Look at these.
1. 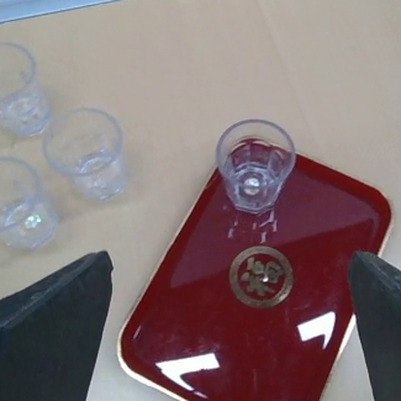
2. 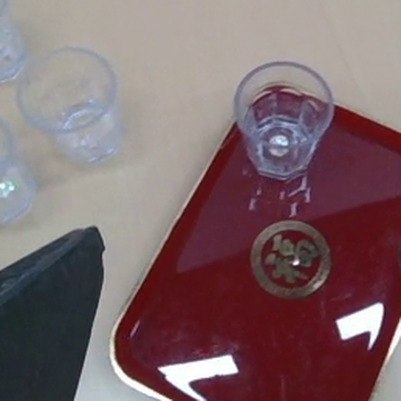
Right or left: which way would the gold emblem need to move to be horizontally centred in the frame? left
